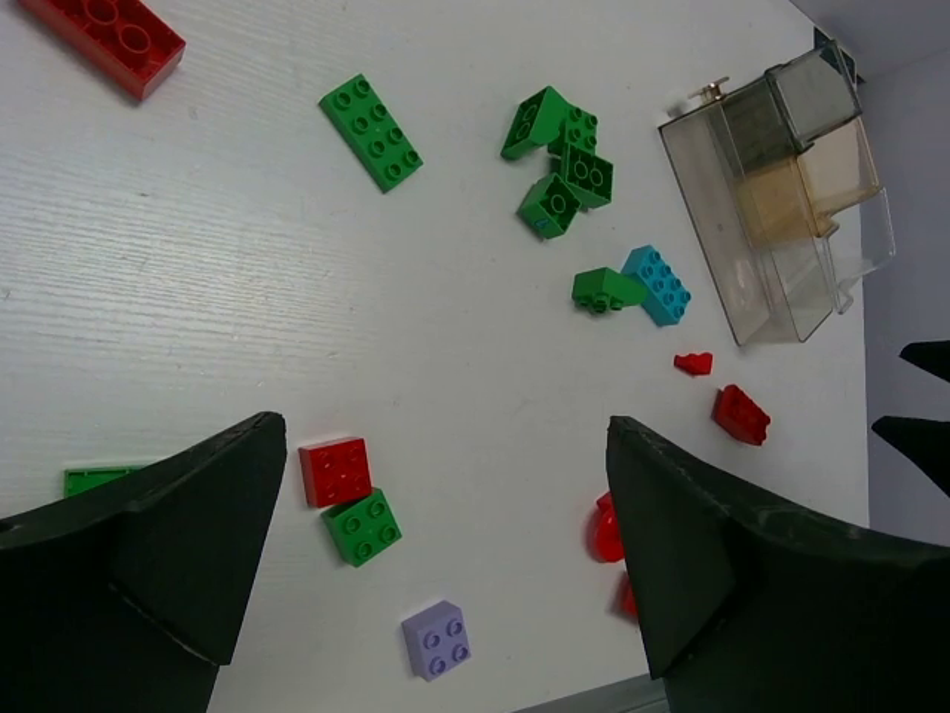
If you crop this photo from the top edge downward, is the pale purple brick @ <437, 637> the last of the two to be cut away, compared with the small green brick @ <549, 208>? yes
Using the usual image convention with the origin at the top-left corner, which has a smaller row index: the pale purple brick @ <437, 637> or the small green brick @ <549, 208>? the small green brick
